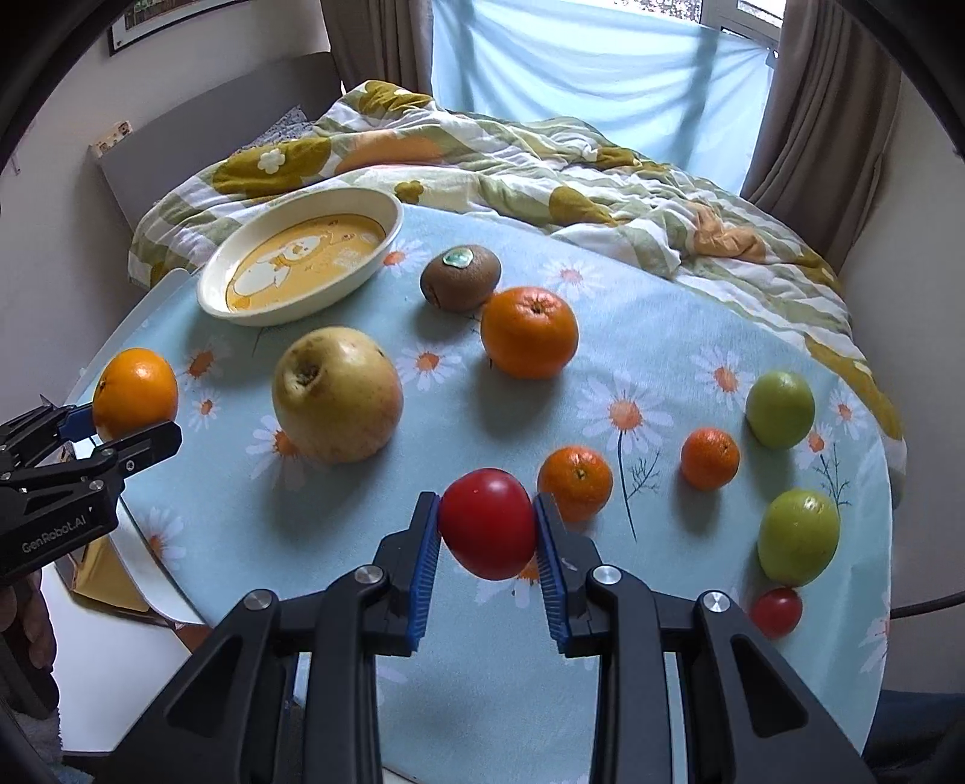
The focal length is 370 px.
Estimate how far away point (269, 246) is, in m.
0.311
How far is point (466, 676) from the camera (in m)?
0.141
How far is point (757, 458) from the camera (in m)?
0.198
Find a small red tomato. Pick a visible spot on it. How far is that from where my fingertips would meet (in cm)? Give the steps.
Where the fingertips would meet: at (486, 514), depth ≈ 12.9 cm
Small red tomato: at (487, 523), depth ≈ 10.1 cm
Ahead = object depth - fingertip depth = 10.1 - 12.9 = -2.8 cm
Right of the fingertips ≈ 0.0 cm
Down from the fingertips ≈ -0.5 cm
Total distance = √(ahead² + right² + down²) = √((-2.8)² + 0.0² + (-0.5)²) = 2.8 cm
